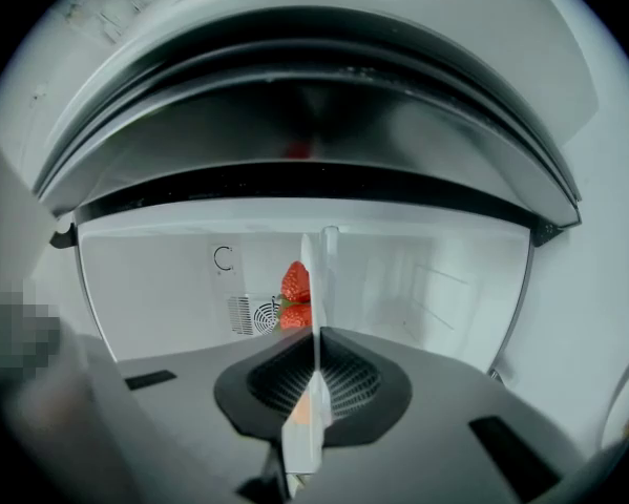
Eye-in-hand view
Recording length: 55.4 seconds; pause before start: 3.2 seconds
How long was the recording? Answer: The recording was 55.4 seconds long.
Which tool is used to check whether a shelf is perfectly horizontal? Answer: A spirit level
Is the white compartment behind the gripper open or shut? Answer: Open
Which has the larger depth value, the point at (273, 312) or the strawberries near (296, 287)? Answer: point at (273, 312)
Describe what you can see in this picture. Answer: A wide-angle view looks past a dark grey gripper towards a white compartment with a shiny metallic front. Red strawberries with a bit of green are near the middle, beside a round vent grille. A thin, pale upright piece partly blocks the view of them.
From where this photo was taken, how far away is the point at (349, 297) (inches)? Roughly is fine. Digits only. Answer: 12
